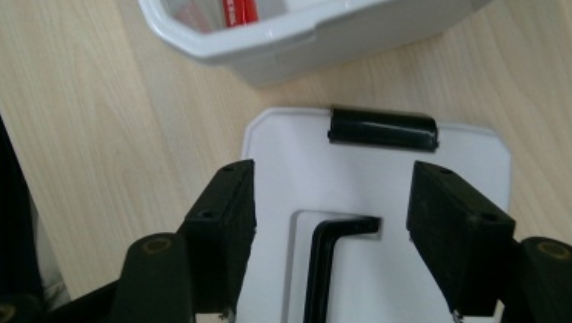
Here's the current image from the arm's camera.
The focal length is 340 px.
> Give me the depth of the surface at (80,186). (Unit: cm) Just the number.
24.4
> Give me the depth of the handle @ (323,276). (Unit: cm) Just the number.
20.5
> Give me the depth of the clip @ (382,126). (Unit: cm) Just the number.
21.0
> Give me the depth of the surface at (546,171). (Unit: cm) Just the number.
23.4
